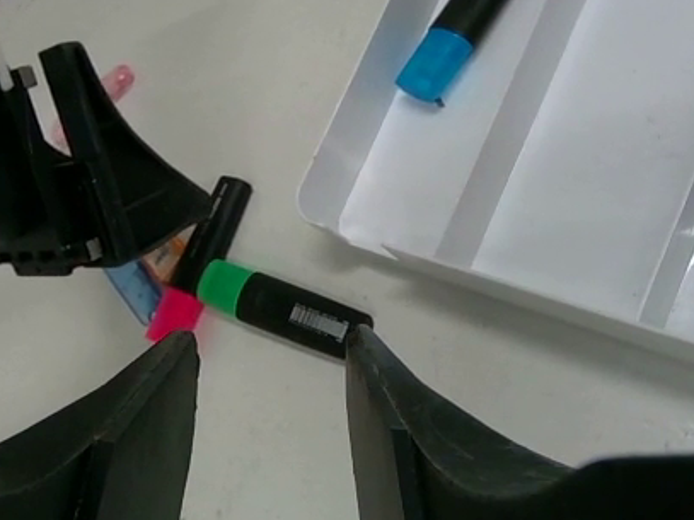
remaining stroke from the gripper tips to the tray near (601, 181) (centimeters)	12
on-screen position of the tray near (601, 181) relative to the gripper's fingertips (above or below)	above
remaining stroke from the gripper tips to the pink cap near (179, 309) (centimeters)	14
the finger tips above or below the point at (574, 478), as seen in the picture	above
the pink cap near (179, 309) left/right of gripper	left
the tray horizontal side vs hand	right
